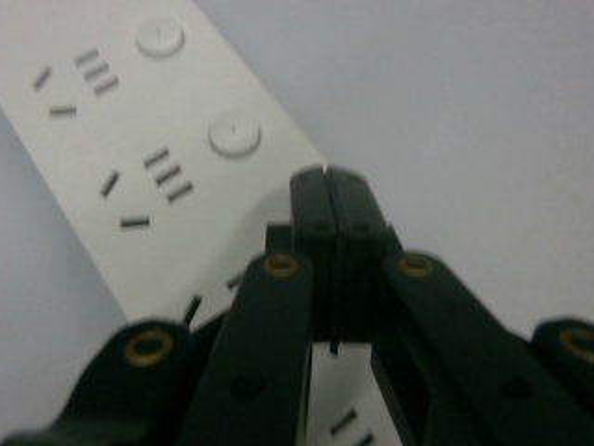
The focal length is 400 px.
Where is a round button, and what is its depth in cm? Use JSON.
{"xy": [158, 34], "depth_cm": 12.4}
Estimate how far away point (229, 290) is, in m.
0.100
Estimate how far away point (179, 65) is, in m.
0.122
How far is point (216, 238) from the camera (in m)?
0.105
